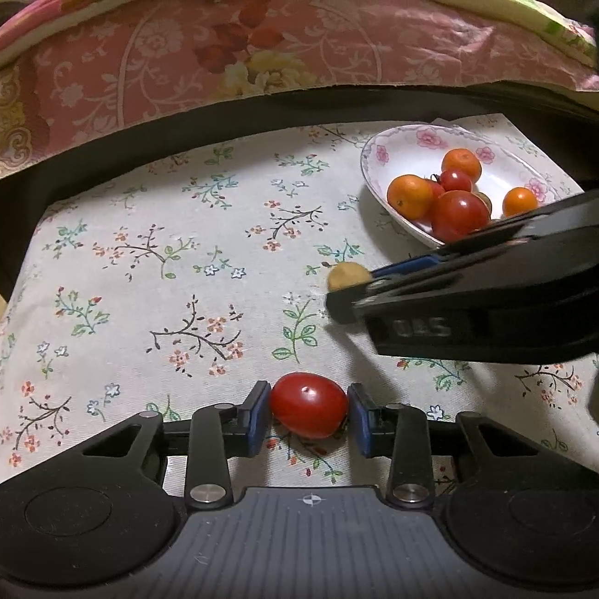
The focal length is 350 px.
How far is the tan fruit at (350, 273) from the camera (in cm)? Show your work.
Real span ≈ 2.3 cm
Edge pixels: (327, 279), (367, 269)
Apparent span = sqrt((367 - 327)^2 + (279 - 269)^2) = 41 px
Depth = focal length * real span / apparent span = 350 * 2.3 / 41 = 19.6 cm
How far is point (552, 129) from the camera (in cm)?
42.1
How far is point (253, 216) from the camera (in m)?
0.244
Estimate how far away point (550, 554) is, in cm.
3.5
